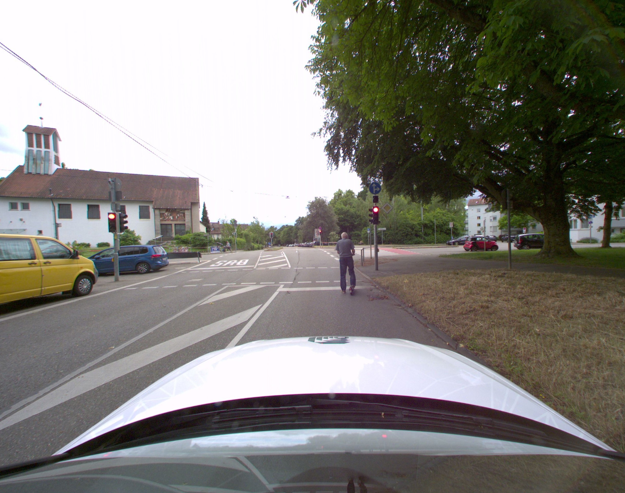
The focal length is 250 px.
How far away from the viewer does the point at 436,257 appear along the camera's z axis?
17.0 metres

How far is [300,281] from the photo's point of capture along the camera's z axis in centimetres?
991

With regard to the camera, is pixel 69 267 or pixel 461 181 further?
pixel 461 181

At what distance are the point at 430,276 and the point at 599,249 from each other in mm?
15963

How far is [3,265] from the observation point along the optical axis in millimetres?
6288

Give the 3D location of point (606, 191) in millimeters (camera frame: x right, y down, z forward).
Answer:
(14861, -2710, 11802)

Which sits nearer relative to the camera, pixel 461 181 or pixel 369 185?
pixel 369 185

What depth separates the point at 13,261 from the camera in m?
6.48

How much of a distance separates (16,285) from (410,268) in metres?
13.1

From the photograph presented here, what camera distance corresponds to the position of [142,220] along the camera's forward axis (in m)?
43.4

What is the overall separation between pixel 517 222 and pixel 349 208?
36266 mm

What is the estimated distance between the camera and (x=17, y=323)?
5.49m

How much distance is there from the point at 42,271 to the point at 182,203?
4109 centimetres

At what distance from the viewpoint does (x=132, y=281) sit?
448 inches

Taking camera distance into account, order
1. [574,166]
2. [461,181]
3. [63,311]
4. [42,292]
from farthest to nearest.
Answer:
[461,181] → [574,166] → [42,292] → [63,311]

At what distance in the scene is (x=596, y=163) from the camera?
10.2 metres

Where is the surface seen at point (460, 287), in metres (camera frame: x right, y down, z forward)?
(3.50, 0.96, 5.73)

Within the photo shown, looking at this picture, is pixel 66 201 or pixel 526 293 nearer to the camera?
pixel 526 293

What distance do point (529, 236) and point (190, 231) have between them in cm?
4693

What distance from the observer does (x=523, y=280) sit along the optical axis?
6.08 m

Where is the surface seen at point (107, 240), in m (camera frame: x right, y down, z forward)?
(-32.52, -1.04, 41.67)

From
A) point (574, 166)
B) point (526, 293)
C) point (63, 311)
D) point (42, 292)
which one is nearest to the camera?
point (526, 293)

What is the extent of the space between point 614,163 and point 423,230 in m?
32.7
